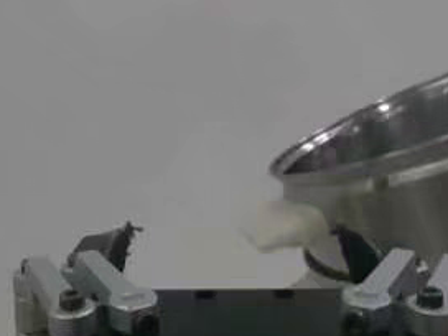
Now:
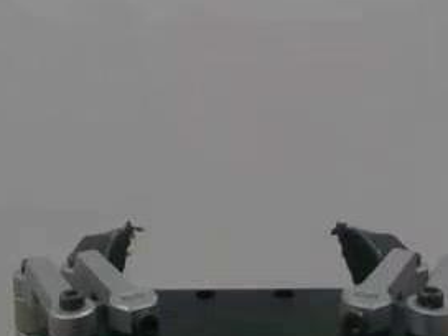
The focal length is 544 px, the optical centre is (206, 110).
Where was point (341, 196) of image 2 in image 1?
[240, 86]
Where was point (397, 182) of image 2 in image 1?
[293, 73]
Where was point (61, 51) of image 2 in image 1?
out of view
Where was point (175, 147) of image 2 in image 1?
[77, 34]
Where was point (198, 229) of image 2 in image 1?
[101, 116]
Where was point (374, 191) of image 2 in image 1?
[272, 82]
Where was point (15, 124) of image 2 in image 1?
out of view
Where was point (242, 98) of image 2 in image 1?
out of view
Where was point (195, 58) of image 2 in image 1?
out of view
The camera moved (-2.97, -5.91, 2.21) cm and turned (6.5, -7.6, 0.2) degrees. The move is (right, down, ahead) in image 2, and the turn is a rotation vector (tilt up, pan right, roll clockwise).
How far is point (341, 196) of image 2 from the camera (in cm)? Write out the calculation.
In image 1: (240, 86)
Lens distortion: small
Without the rotation = (240, 86) rotated by (-6.5, 7.6, -0.2) degrees = (314, 148)
Parallax in y = 148 - 196 = -48 px
Pixels from centre = 148 - 110 = 38 px
Depth = (focal length · move down - pixels from centre · move ahead) / parallax = (544 · (-5.91) - 38 · 2.21) / (-48) = (-3215.04 - 83.98) / (-48) = -3299.02 / (-48) = 68.7 cm
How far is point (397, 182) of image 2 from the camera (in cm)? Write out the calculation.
In image 1: (293, 73)
Lens distortion: small
Without the rotation = (293, 73) rotated by (-6.5, 7.6, -0.2) degrees = (369, 134)
Parallax in y = 134 - 182 = -48 px
Pixels from centre = 134 - 110 = 24 px
Depth = (focal length · move down - pixels from centre · move ahead) / parallax = (544 · (-5.91) - 24 · 2.21) / (-48) = (-3215.04 - 53.04) / (-48) = -3268.08 / (-48) = 68.1 cm
